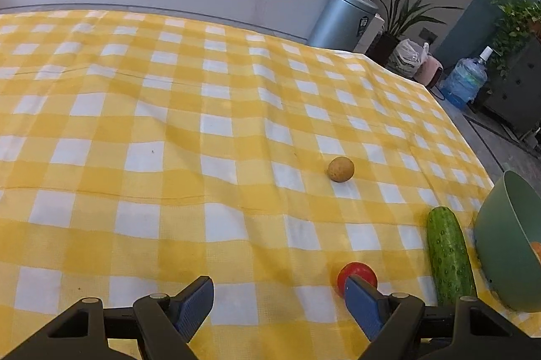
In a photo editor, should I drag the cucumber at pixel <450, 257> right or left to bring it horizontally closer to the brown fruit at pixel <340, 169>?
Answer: left
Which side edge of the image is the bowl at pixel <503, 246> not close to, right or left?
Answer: left
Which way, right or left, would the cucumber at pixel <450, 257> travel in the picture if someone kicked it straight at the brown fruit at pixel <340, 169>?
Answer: left
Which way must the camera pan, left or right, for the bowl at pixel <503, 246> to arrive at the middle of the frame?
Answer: right
